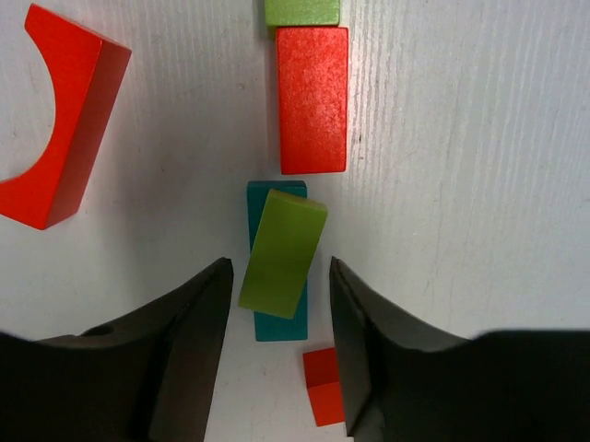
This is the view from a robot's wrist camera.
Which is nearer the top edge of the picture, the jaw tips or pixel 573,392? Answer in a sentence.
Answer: The jaw tips are closer to the top edge than pixel 573,392.
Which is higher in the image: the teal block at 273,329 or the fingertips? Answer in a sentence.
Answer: The fingertips are higher in the image.
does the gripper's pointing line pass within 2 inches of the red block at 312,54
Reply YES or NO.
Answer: NO
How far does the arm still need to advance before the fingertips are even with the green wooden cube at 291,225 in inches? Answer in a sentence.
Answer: The axial distance from the jaws to the green wooden cube at 291,225 is 0.3 inches.
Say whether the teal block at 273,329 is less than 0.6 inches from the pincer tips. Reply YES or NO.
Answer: NO
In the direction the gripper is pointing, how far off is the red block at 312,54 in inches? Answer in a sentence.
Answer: The approach-axis offset between the TCP and the red block at 312,54 is 1.6 inches.
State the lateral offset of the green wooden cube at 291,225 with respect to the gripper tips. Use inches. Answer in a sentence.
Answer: The left-right offset of the green wooden cube at 291,225 with respect to the end effector is 0.2 inches to the right.
